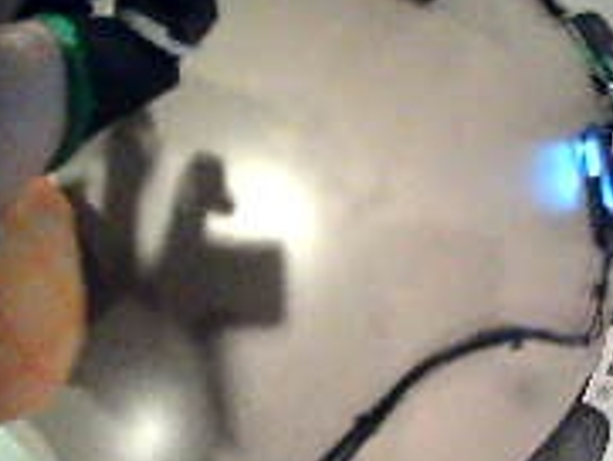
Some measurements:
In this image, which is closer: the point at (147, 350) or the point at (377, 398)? the point at (147, 350)
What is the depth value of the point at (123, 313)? 109 mm
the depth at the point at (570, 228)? 189 mm
